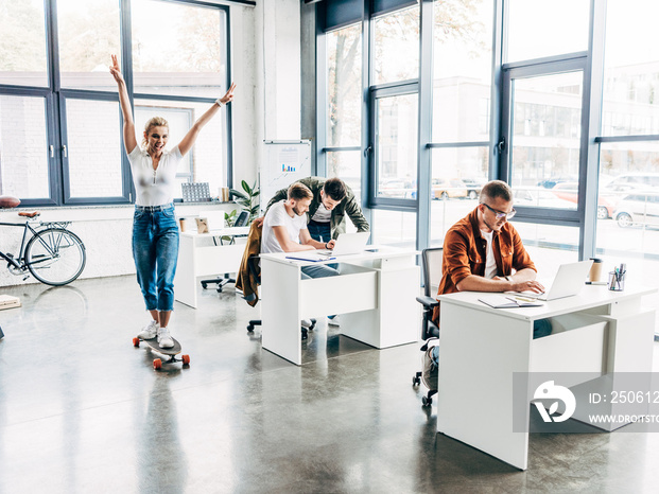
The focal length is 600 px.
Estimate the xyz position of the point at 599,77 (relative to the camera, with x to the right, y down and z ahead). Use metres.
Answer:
(2.31, -1.45, 5.09)

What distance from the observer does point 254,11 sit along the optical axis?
8.88 m

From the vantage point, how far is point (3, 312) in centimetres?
609

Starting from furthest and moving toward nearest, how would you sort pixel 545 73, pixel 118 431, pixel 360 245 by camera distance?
1. pixel 545 73
2. pixel 360 245
3. pixel 118 431

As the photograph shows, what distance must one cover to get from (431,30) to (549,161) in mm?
2167

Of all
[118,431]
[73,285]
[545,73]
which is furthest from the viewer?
[73,285]

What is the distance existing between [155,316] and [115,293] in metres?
2.70

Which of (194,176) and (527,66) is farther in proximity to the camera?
(194,176)

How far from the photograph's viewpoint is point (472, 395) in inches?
118

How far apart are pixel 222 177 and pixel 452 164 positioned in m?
3.87

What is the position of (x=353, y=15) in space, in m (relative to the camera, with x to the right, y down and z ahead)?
(0.32, -3.03, 7.85)

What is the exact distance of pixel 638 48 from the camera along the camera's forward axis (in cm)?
486

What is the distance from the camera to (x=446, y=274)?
328cm

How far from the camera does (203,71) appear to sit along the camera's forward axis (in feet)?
28.8

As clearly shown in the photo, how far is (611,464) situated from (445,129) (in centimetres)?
449

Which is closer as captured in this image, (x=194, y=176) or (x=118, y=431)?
(x=118, y=431)

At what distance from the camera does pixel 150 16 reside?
27.0ft

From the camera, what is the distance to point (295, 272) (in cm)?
428

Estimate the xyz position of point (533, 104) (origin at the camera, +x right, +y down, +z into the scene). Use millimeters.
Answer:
(1943, -1361, 5690)

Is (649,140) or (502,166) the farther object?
(502,166)

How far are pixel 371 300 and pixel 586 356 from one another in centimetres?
192

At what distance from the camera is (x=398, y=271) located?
4.82 metres

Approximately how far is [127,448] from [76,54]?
6253mm
